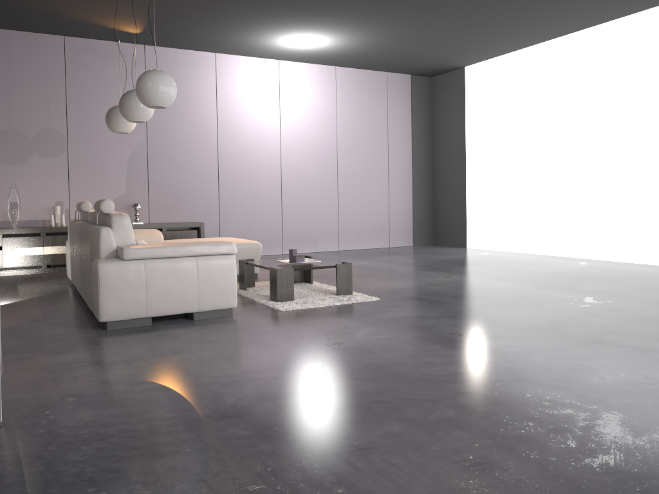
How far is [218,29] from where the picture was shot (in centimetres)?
716

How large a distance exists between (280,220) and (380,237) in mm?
1879

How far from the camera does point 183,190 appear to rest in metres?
8.10

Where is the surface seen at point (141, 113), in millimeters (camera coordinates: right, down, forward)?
(-1665, -932, 5042)

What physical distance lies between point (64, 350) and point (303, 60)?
655 cm

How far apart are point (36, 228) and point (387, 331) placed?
515 cm

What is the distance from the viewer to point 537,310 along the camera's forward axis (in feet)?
13.5

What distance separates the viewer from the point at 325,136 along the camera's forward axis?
361 inches

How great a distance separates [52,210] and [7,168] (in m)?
0.73

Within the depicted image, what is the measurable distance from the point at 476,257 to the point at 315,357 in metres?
5.38

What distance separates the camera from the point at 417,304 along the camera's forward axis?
174 inches

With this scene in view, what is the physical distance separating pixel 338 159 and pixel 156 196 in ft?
9.77

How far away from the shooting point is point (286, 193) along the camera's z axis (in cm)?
886

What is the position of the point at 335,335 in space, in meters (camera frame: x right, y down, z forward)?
(0.04, 0.71, 3.46)

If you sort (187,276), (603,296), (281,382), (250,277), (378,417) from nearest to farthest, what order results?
(378,417) → (281,382) → (187,276) → (603,296) → (250,277)

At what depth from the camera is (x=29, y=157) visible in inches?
282

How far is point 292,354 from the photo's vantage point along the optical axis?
10.0ft

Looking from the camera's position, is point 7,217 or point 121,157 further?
point 121,157

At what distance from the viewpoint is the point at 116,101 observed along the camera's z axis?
7652 millimetres

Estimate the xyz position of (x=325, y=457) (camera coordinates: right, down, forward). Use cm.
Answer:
(-1, 76, 181)

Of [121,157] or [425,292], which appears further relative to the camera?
[121,157]

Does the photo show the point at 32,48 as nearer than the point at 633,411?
No

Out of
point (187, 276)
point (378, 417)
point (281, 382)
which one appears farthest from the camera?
point (187, 276)
